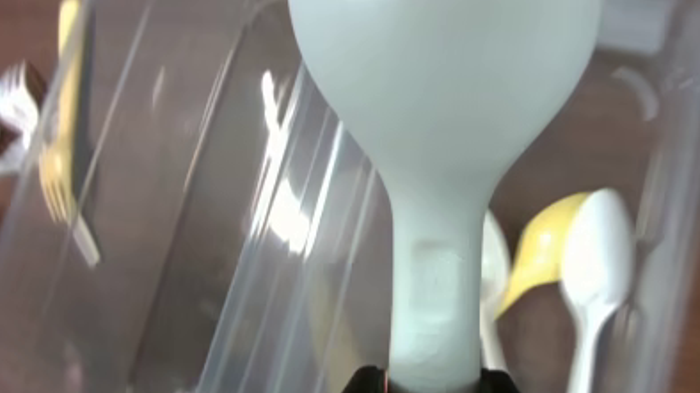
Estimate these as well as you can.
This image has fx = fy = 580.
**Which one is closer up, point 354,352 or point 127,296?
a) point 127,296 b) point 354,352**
b) point 354,352

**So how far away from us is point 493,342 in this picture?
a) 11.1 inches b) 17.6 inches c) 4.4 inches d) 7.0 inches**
a) 11.1 inches

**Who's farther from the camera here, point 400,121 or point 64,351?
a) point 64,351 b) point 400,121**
a) point 64,351

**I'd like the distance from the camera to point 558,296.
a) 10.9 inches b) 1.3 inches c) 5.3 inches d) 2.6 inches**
a) 10.9 inches

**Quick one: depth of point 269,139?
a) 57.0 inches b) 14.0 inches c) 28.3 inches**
b) 14.0 inches

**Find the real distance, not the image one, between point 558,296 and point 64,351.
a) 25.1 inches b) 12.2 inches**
b) 12.2 inches

